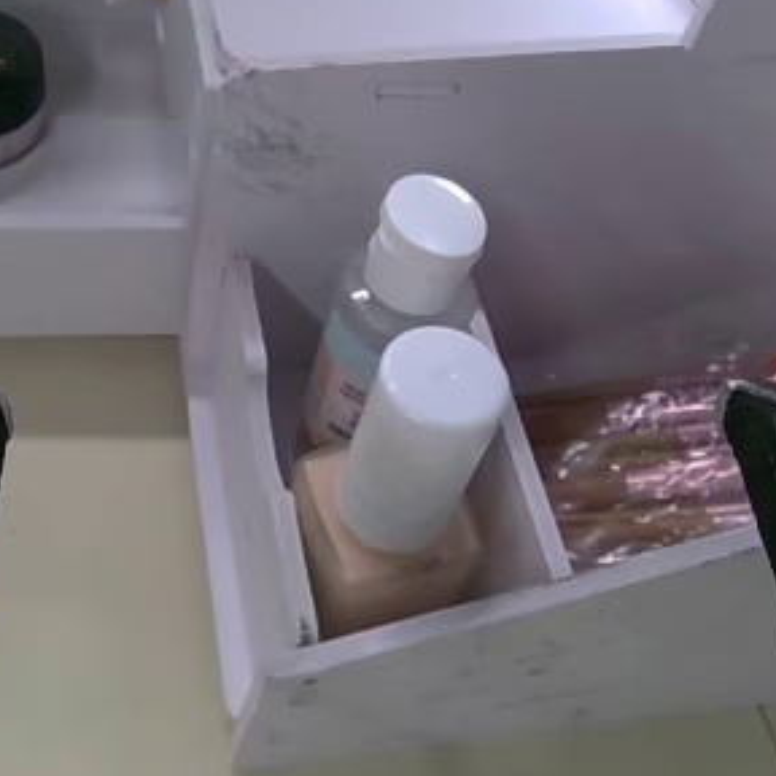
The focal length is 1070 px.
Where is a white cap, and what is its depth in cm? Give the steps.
Pixel: (440, 397)
Opposite edges: (365, 414), (471, 467)
Size in pixels = sqrt((471 - 365)^2 + (467 - 414)^2) = 119 px
Physical size ≈ 2.1 cm
Depth = focal length * physical size / size in pixels = 1070 * 2.1 / 119 = 18.9 cm
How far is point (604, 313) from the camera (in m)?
0.31
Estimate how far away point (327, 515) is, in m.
0.21
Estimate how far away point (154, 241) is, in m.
0.29
